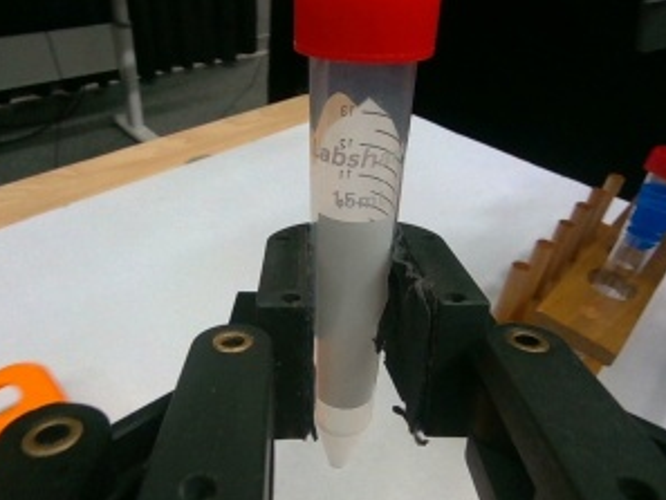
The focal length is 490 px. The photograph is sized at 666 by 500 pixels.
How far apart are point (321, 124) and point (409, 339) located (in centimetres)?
3.6

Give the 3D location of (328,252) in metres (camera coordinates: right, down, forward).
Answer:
(-0.001, 0.000, 0.081)

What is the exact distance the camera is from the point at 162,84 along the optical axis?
7.289 ft

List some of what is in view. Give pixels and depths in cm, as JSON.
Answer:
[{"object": "white table", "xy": [108, 258], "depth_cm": 33.7}, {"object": "red-capped tube", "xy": [359, 205], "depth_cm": 7.7}, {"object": "blue-capped tube", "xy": [653, 220], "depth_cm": 21.8}]

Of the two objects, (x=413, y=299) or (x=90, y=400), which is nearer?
(x=413, y=299)

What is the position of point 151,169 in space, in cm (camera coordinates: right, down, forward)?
(-18.2, -8.1, 47.7)

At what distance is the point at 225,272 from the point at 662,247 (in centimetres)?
26.3

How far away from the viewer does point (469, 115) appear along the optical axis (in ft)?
3.516

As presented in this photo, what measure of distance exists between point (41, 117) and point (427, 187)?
1.906 metres

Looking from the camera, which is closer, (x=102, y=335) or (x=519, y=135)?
(x=102, y=335)

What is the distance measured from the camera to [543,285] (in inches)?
12.39

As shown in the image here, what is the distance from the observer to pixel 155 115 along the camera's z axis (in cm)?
196.0

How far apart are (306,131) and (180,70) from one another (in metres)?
2.078

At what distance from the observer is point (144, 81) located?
220.3 centimetres

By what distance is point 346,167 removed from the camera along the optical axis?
0.074m

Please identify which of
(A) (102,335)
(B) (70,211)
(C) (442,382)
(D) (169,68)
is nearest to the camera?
(C) (442,382)

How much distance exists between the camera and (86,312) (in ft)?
0.972

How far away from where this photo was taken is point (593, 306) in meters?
0.224
